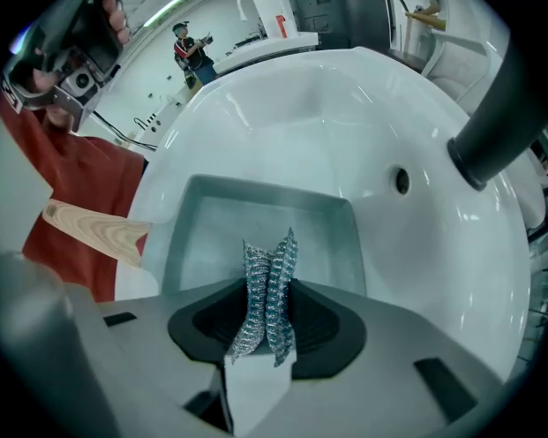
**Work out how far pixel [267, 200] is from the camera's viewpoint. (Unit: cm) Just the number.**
16.8

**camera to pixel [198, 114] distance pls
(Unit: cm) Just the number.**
18.5

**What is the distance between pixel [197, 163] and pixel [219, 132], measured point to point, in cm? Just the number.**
8.2

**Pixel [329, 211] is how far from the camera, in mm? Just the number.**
186

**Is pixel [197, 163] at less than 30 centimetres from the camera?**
yes

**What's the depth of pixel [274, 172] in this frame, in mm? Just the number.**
209

